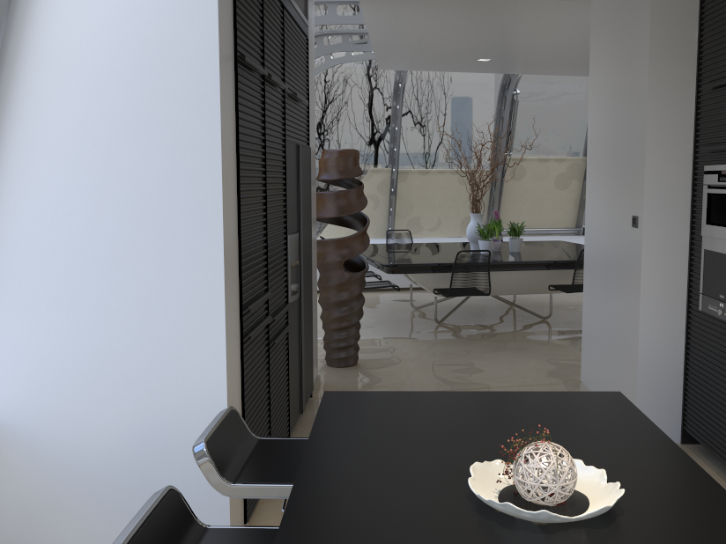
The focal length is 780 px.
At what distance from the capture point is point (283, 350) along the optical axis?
445 centimetres

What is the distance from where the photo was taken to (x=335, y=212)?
20.9ft

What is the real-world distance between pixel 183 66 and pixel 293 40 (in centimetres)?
191

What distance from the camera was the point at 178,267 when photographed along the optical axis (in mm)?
3107

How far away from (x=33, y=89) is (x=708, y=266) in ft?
11.3

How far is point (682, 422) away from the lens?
4.60 meters

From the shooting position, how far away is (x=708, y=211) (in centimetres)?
420

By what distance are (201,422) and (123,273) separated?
0.67 m

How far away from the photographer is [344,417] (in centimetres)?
237

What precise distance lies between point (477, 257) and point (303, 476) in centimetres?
652

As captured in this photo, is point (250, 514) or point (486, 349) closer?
point (250, 514)

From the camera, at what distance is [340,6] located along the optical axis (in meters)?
7.58

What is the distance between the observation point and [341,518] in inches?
65.3

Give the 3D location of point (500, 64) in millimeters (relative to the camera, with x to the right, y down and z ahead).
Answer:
(1590, -2392, 8941)

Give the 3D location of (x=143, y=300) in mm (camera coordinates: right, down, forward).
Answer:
(-870, 113, 3132)

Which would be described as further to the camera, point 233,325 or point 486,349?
point 486,349

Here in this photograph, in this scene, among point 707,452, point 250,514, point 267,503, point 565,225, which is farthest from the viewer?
point 565,225

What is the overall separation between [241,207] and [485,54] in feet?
18.1

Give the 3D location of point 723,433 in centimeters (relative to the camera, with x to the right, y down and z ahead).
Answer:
(190, 85, 404)

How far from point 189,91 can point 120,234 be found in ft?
2.05

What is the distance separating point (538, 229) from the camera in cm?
1182

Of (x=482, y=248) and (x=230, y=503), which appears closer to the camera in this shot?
(x=230, y=503)

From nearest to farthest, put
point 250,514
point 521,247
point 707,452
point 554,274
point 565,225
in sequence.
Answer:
point 250,514, point 707,452, point 554,274, point 521,247, point 565,225
